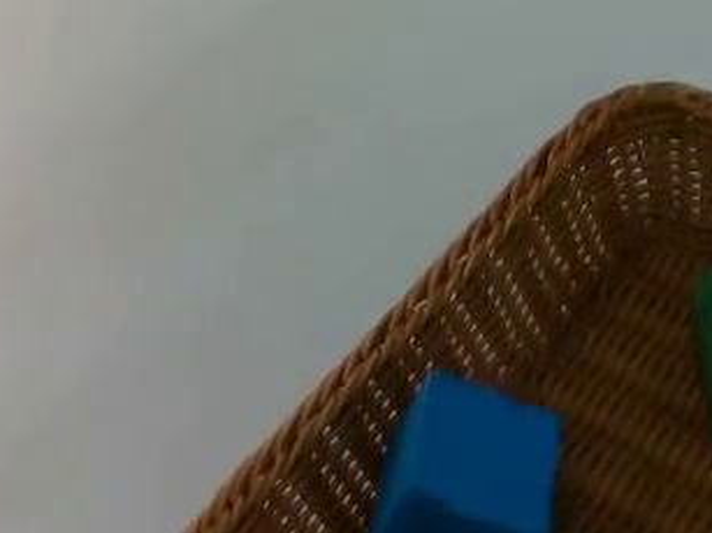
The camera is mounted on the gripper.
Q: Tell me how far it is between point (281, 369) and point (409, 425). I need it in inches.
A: 4.9 in
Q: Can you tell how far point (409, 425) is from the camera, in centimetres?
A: 47.6 cm
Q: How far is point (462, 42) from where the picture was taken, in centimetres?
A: 70.5 cm
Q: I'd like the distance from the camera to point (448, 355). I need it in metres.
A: 0.528 m
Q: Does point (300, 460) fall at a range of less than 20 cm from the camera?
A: nope
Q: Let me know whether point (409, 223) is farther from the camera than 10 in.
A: yep
